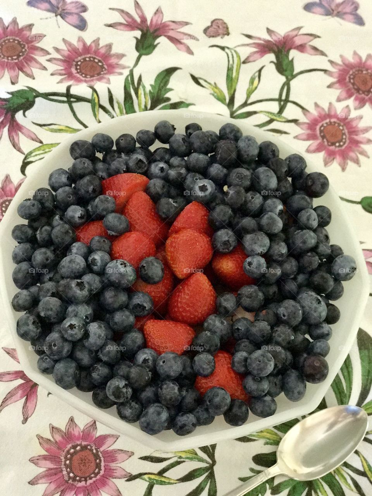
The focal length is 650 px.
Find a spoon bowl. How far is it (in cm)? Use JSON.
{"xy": [322, 442], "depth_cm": 37.3}
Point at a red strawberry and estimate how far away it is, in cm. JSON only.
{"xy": [145, 217], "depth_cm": 37.8}
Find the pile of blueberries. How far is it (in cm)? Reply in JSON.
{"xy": [106, 309], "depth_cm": 35.2}
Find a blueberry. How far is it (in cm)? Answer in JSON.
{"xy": [312, 307], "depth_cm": 35.5}
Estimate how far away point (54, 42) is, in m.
0.507
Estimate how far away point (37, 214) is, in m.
0.374
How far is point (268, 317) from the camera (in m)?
0.352
